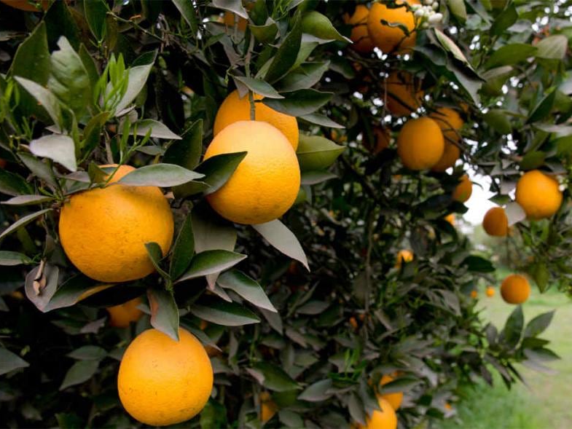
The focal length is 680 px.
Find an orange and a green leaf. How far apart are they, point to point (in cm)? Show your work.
Orange: at (115, 229), depth ~ 47.5 cm
Green leaf: at (159, 175), depth ~ 47.1 cm
Offset across the image ~ 4.9 cm
Depth offset = 47.5 - 47.1 = 0.4 cm
Total distance = sqrt(offset across the image**2 + depth offset**2) = sqrt(4.9**2 + 0.4**2) = 4.9 cm
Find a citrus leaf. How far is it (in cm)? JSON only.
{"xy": [282, 239], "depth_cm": 55.3}
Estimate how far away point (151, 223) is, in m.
0.50
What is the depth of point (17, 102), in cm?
45.1
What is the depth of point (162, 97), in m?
0.65
